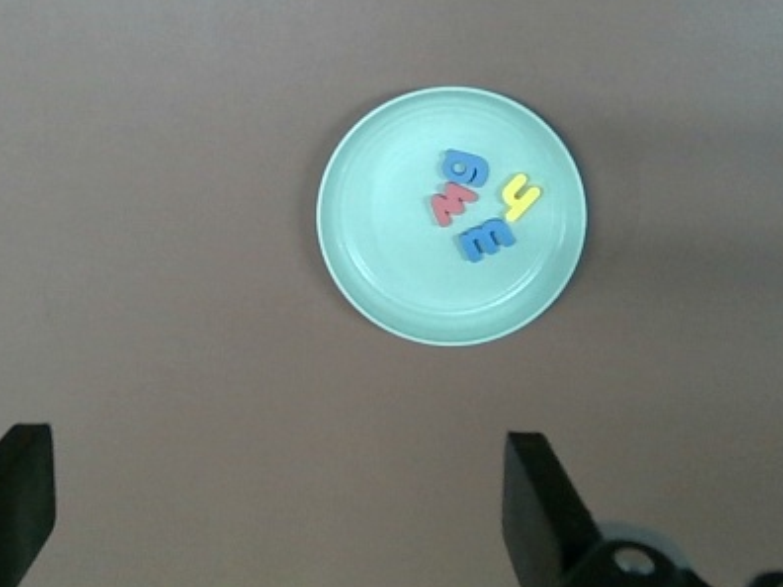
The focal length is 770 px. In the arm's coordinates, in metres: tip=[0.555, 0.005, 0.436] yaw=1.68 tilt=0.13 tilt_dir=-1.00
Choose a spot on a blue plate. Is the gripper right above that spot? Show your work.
Blue plate: pixel (437, 265)
Going straight down, the gripper lands at: (381, 177)
Error right in the picture ≈ 0.044 m
Error up in the picture ≈ -0.070 m
Picture right, in the arm's axes = (cos(yaw), sin(yaw)) = (cos(1.68), sin(1.68)) = (-0.109, 0.994)
Picture up, in the arm's axes = (-sin(yaw), cos(yaw)) = (-0.994, -0.109)
Move = error right × picture right + error up × picture up = 0.044 × (-0.109, 0.994) + (-0.070) × (-0.994, -0.109) = (0.065, 0.051) m
Target = tip + move = (0.555, 0.005) + (0.065, 0.051) = (0.620, 0.056) m
Length of the move = √(0.065² + 0.051²) = 0.083 m
Lined up (within 0.02 m)? 0.083 ≥ 0.02, so no
